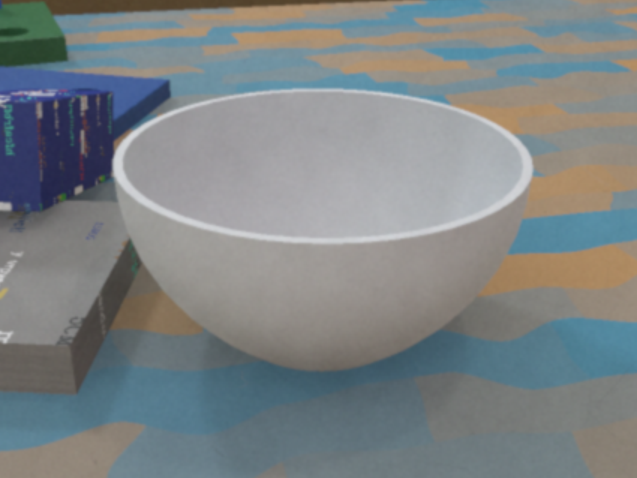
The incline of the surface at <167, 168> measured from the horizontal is 77 deg.
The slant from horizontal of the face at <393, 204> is 56 deg.
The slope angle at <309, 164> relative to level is 66 deg.
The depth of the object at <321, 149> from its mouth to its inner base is 6 cm.
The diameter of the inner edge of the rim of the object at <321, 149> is 12 cm.
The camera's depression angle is 27 deg.
